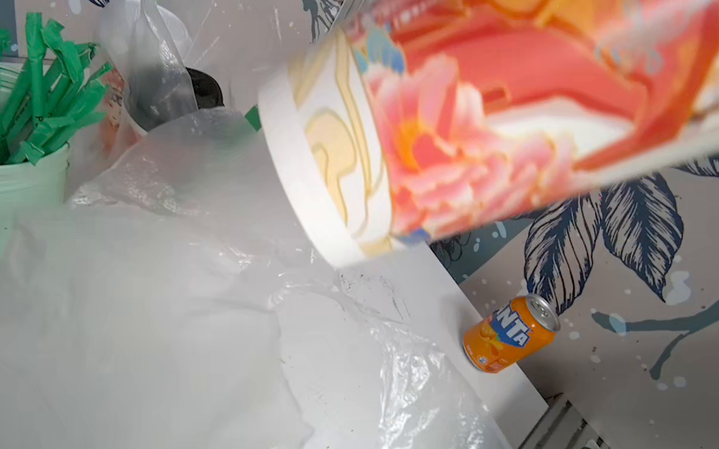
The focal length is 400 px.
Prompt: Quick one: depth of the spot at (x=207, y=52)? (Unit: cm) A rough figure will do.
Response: 37 centimetres

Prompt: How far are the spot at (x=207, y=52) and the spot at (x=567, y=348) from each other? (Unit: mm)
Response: 646 millimetres

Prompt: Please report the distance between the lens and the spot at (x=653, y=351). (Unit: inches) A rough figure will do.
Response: 24 inches

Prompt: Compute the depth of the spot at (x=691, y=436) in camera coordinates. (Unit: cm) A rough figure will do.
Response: 60 centimetres

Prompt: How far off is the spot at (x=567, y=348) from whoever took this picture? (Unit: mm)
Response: 683 millimetres

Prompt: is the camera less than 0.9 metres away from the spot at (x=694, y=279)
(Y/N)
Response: Y

